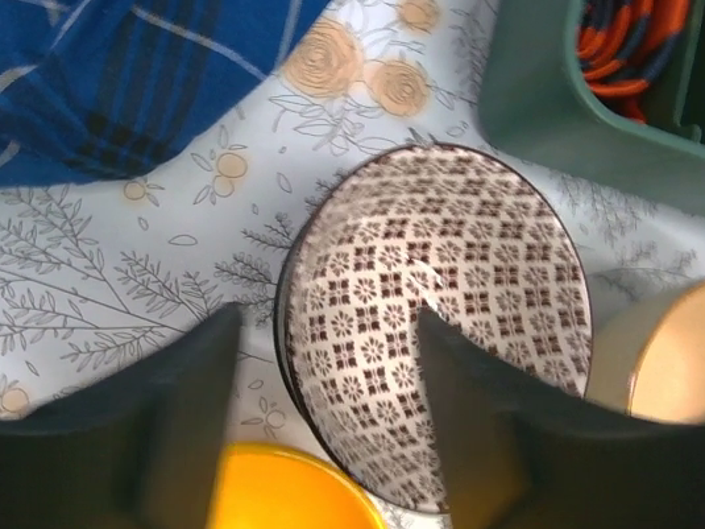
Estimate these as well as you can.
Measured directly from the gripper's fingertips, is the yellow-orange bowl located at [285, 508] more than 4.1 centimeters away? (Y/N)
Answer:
Y
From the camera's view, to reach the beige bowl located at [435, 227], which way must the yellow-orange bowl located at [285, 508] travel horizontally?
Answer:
right
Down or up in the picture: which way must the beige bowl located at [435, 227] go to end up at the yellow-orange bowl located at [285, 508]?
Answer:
down
